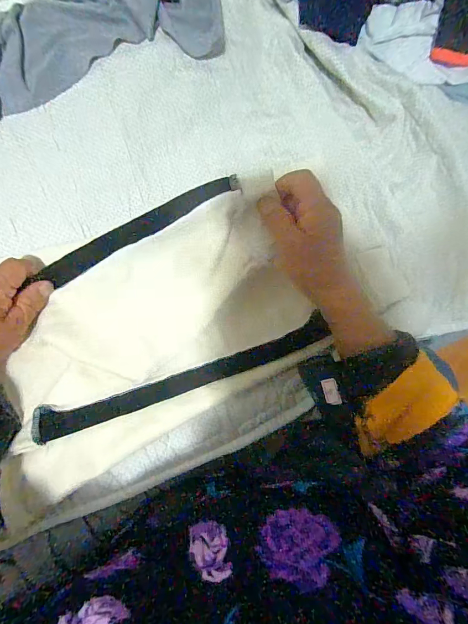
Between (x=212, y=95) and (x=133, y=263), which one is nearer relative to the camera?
(x=133, y=263)

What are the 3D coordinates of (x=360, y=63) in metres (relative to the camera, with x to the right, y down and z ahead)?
(0.155, -0.305, 0.427)

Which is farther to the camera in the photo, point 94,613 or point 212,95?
point 212,95

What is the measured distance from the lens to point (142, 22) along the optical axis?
15.37 inches

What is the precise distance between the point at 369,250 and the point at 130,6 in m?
0.383

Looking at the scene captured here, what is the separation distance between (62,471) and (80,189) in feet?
0.953

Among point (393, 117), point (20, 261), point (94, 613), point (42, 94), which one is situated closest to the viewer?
point (94, 613)

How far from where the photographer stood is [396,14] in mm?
449

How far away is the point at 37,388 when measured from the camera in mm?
345

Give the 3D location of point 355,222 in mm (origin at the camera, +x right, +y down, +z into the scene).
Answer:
(145, -107, 412)

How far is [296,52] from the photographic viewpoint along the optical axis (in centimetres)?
43.8

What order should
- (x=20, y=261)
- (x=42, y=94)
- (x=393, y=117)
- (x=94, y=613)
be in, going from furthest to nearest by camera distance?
(x=393, y=117) > (x=42, y=94) > (x=20, y=261) > (x=94, y=613)

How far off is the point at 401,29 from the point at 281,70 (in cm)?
17.0

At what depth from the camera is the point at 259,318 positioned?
36.5cm

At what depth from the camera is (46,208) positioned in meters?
0.371

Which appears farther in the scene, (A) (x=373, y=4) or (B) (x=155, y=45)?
(A) (x=373, y=4)

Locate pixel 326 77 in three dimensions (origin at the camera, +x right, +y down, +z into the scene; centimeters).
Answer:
(11.7, -29.6, 44.0)

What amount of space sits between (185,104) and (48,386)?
350 millimetres

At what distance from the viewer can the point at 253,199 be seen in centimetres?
31.8

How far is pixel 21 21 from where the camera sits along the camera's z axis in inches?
15.24

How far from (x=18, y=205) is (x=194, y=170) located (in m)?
0.193

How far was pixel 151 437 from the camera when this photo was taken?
1.169 feet

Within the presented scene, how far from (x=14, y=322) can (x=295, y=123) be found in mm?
383
